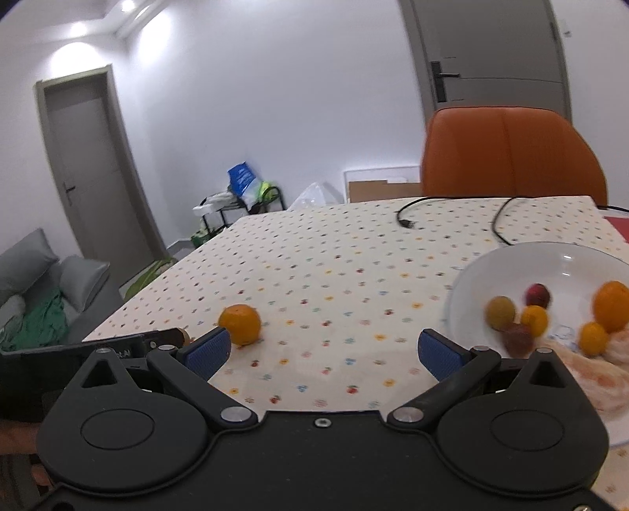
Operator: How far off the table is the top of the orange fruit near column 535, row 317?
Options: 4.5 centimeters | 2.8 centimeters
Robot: 2.8 centimeters
